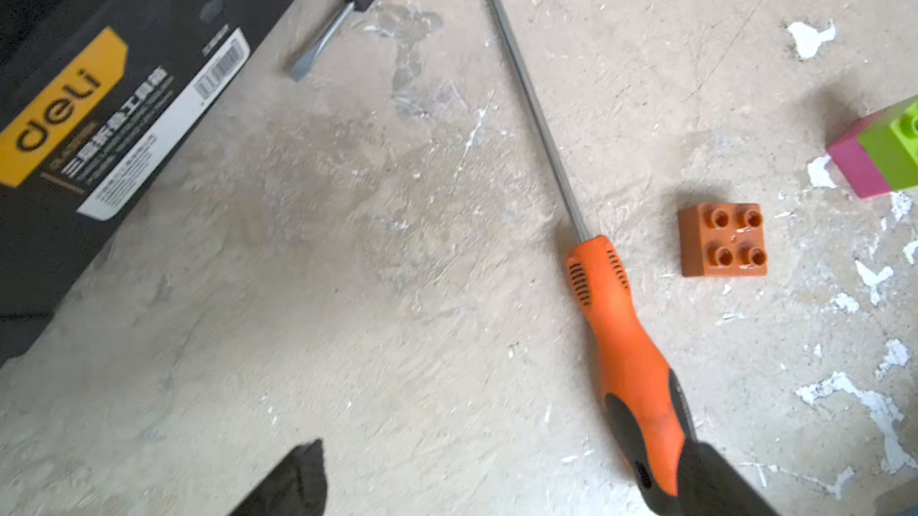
Along the gripper's pointing direction, would the orange-brown brick at (721,229) lie beyond a 10 inches advance?
A) No
B) Yes
Answer:
A)
Looking at this frame, should the TCP go left to align with the orange-brown brick at (721,229)?
A) No
B) Yes
Answer:
A)
